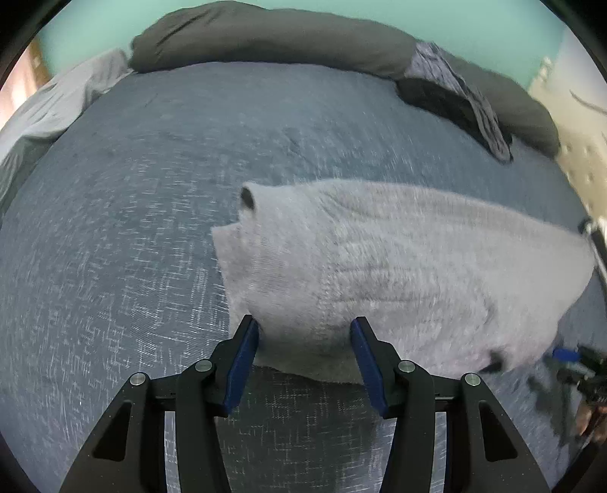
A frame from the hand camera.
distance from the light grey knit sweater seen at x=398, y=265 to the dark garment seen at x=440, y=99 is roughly 58.2 centimeters
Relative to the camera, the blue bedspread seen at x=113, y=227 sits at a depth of 18.1 centimeters.
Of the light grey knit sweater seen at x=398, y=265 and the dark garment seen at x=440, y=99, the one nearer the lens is the light grey knit sweater.
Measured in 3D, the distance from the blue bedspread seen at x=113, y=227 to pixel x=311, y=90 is 42.5 centimeters.
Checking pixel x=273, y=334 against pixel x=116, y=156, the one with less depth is pixel x=273, y=334.
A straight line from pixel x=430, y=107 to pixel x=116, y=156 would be 68.1 centimeters long.
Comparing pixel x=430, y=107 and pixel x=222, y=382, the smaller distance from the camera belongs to pixel x=222, y=382.
